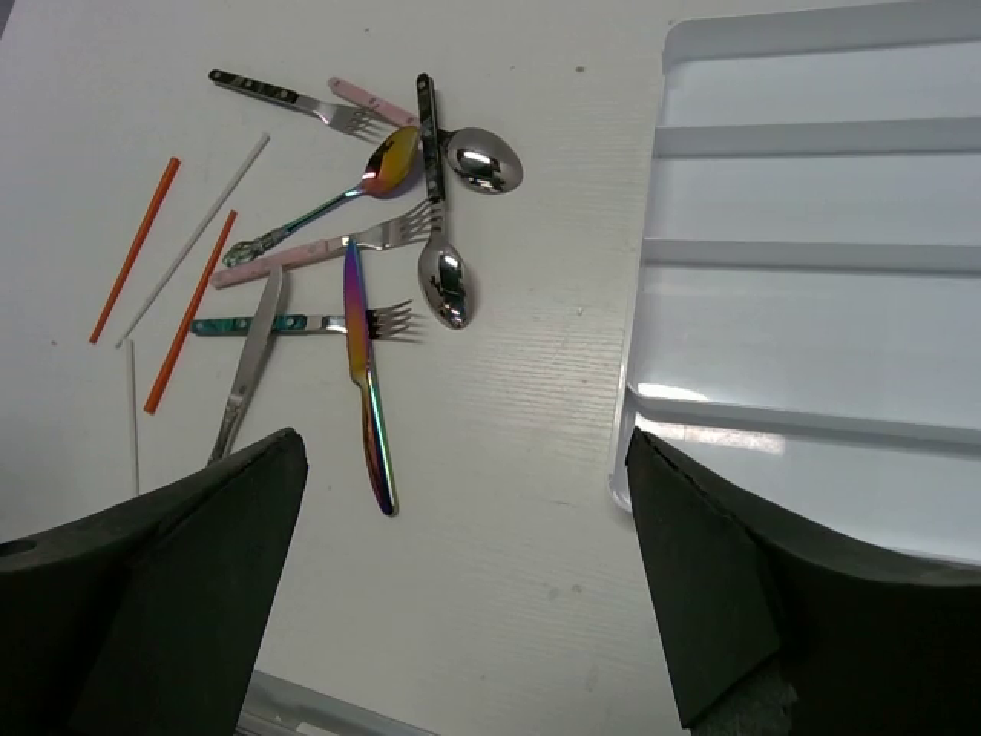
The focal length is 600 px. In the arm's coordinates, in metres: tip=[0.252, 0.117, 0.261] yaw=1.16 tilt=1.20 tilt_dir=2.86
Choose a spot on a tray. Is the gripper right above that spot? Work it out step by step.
Tray: pixel (802, 351)
Spot straight below the gripper: (601, 511)
Error right in the image: about 0.125 m
Error up in the image: about 0.093 m
Image right, in the arm's axes = (cos(yaw), sin(yaw)) = (cos(1.16), sin(1.16)) = (0.399, 0.917)
Image up, in the arm's axes = (-sin(yaw), cos(yaw)) = (-0.917, 0.399)
Move = error right * image right + error up * image up = 0.125 * (0.399, 0.917) + 0.093 * (-0.917, 0.399) = (-0.035, 0.152) m
Target = tip + move = (0.252, 0.117) + (-0.035, 0.152) = (0.217, 0.269) m
Distance to move = sqrt((-0.035)^2 + 0.152^2) = 0.156 m
Lined up (within 0.02 m)? 0.156 >= 0.02, so no
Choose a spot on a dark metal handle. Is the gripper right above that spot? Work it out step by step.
Dark metal handle: pixel (423, 83)
Spot straight below the gripper: (601, 511)
Error right in the image: about -0.121 m
Error up in the image: about 0.331 m
Image right, in the arm's axes = (cos(yaw), sin(yaw)) = (cos(1.16), sin(1.16)) = (0.399, 0.917)
Image up, in the arm's axes = (-sin(yaw), cos(yaw)) = (-0.917, 0.399)
Move = error right * image right + error up * image up = -0.121 * (0.399, 0.917) + 0.331 * (-0.917, 0.399) = (-0.352, 0.021) m
Target = tip + move = (0.252, 0.117) + (-0.352, 0.021) = (-0.100, 0.138) m
Distance to move = sqrt((-0.352)^2 + 0.021^2) = 0.353 m
Lined up (within 0.02 m)? 0.353 >= 0.02, so no
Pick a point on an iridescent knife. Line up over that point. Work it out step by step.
Iridescent knife: pixel (356, 299)
Spot straight below the gripper: (601, 511)
Error right in the image: about -0.179 m
Error up in the image: about 0.160 m
Image right, in the arm's axes = (cos(yaw), sin(yaw)) = (cos(1.16), sin(1.16)) = (0.399, 0.917)
Image up, in the arm's axes = (-sin(yaw), cos(yaw)) = (-0.917, 0.399)
Move = error right * image right + error up * image up = -0.179 * (0.399, 0.917) + 0.160 * (-0.917, 0.399) = (-0.218, -0.100) m
Target = tip + move = (0.252, 0.117) + (-0.218, -0.100) = (0.034, 0.017) m
Distance to move = sqrt((-0.218)^2 + (-0.100)^2) = 0.240 m
Lined up already (within 0.02 m)? 0.240 >= 0.02, so no
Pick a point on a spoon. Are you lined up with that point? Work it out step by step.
Spoon: pixel (390, 164)
Spot straight below the gripper: (601, 511)
Error right in the image: about -0.147 m
Error up in the image: about 0.261 m
Image right, in the arm's axes = (cos(yaw), sin(yaw)) = (cos(1.16), sin(1.16)) = (0.399, 0.917)
Image up, in the arm's axes = (-sin(yaw), cos(yaw)) = (-0.917, 0.399)
Move = error right * image right + error up * image up = -0.147 * (0.399, 0.917) + 0.261 * (-0.917, 0.399) = (-0.298, -0.031) m
Target = tip + move = (0.252, 0.117) + (-0.298, -0.031) = (-0.046, 0.086) m
Distance to move = sqrt((-0.298)^2 + (-0.031)^2) = 0.300 m
Lined up (within 0.02 m)? 0.300 >= 0.02, so no
